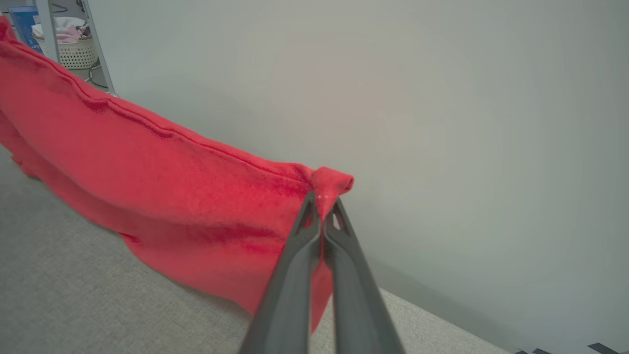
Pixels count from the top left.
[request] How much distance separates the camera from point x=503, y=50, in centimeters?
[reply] About 22.7 cm
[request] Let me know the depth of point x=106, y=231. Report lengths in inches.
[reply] About 9.5 in
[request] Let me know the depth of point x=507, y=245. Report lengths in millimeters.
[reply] About 331 mm
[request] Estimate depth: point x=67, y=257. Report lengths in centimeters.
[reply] About 21.2 cm
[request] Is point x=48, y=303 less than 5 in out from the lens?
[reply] No
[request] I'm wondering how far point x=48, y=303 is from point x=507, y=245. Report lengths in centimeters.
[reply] About 51.0 cm
